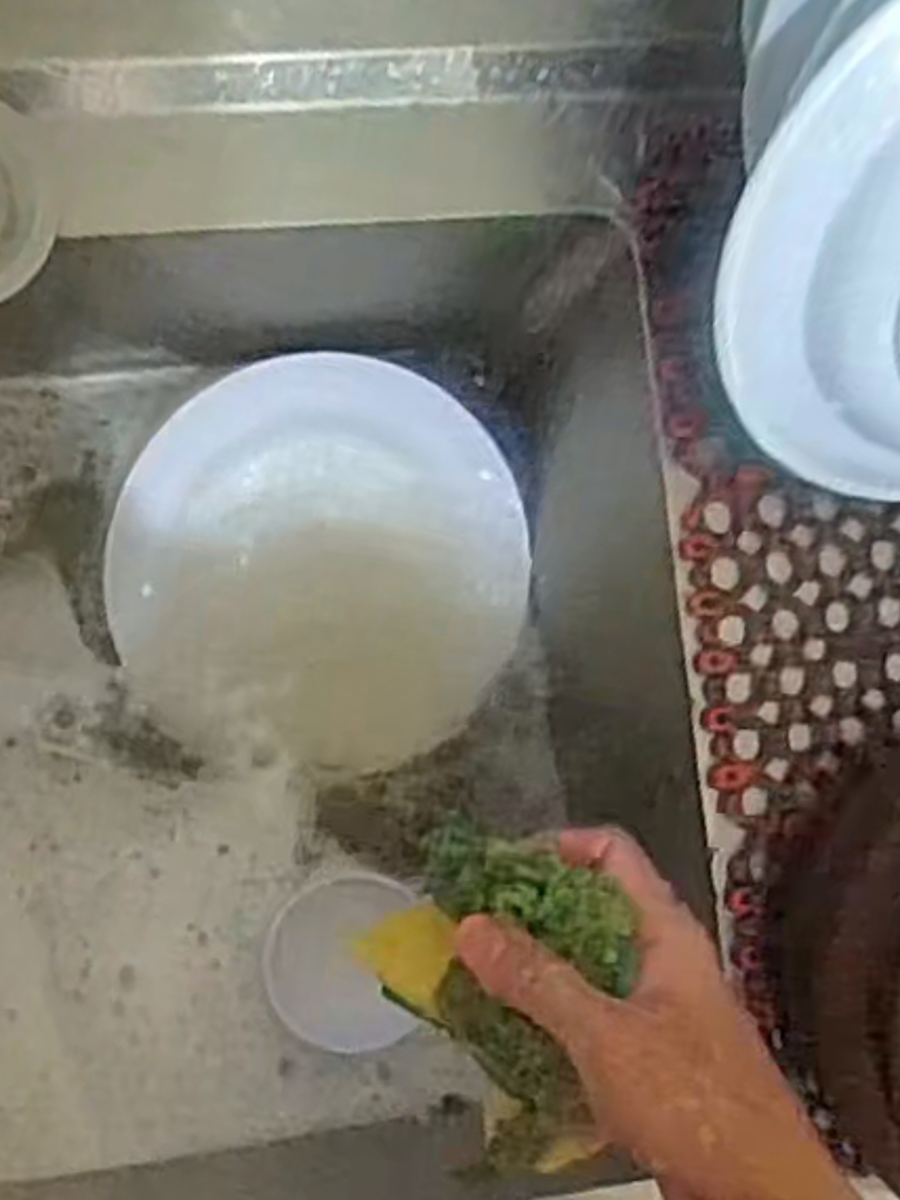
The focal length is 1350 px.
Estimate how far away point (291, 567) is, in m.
0.699
